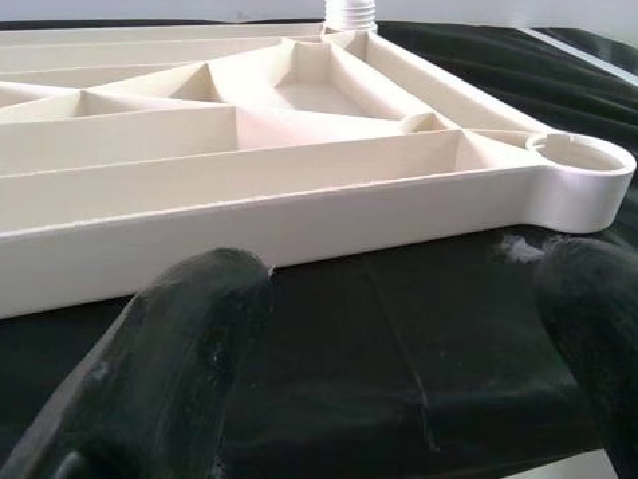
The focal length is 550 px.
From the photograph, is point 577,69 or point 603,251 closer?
point 603,251

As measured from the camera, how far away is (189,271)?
8.5 cm

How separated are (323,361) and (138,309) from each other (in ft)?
0.448

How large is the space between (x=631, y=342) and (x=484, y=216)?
8.55 inches

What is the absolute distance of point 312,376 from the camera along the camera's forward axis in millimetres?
197

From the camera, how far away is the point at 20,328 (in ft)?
0.701

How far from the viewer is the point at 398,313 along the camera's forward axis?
0.738ft

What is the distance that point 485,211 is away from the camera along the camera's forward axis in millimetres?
276

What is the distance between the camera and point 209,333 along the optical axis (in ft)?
0.234

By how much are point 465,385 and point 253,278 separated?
0.128 m

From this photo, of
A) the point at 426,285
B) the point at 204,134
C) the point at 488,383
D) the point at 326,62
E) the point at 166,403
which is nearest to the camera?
the point at 166,403

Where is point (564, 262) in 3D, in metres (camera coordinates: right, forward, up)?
(0.041, 0.088, -0.004)

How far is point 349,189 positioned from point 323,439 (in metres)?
0.108

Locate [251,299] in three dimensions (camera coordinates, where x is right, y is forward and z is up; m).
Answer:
(-0.011, 0.086, -0.009)

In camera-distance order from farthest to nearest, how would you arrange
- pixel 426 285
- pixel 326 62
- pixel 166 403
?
pixel 326 62, pixel 426 285, pixel 166 403

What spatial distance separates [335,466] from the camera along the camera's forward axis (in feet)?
0.592

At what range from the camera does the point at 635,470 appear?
0.220 ft

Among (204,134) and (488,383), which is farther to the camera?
(204,134)

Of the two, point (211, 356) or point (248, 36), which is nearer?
point (211, 356)

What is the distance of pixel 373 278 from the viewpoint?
24.5cm

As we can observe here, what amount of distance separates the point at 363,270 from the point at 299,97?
0.237 m

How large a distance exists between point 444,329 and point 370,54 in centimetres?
34.0

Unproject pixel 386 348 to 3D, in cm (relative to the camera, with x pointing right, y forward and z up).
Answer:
(2.6, 20.8, -4.2)
